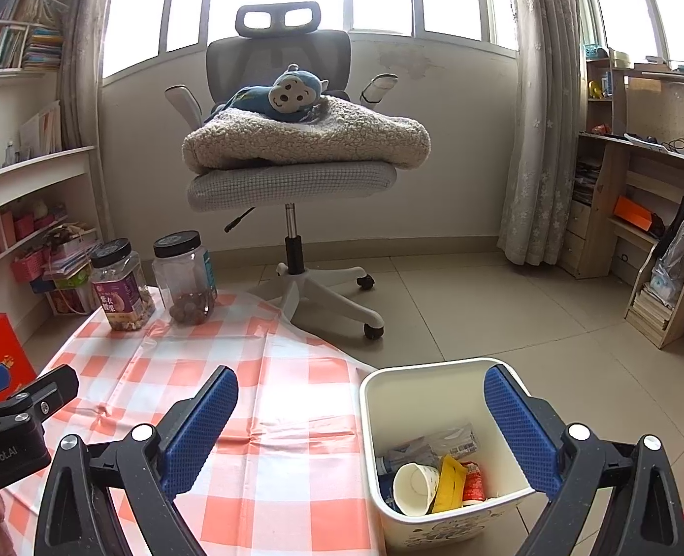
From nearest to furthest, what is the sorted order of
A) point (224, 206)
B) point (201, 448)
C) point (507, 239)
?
point (201, 448), point (224, 206), point (507, 239)

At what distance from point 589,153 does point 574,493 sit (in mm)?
1653

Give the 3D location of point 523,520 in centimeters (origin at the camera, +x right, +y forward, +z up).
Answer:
(33.3, 35.4, -45.9)

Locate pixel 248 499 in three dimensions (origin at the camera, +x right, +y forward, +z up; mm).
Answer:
(-98, 235, -220)

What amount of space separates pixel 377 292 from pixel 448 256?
0.505 metres

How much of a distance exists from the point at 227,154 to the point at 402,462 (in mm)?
668

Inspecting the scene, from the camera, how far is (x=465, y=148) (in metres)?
1.265

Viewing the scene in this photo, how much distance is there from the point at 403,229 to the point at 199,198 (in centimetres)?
106.3

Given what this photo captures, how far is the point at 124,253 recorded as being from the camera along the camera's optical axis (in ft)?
1.536

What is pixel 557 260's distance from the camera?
1208 millimetres

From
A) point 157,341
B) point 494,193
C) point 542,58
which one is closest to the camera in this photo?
point 157,341

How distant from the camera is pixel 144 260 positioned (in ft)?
4.401

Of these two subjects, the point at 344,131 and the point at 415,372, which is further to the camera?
the point at 344,131

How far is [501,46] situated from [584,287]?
1262 mm

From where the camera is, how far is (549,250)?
1197 millimetres

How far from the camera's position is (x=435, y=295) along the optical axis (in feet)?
3.619

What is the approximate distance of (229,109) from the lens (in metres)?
0.591

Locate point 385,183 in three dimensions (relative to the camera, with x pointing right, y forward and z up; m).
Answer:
(0.093, 0.640, 0.208)

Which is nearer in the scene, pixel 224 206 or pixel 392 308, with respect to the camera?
pixel 224 206

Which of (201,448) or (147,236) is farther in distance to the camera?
(147,236)

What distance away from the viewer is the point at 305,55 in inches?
34.73

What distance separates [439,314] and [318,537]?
0.873 m

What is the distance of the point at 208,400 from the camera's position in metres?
0.088
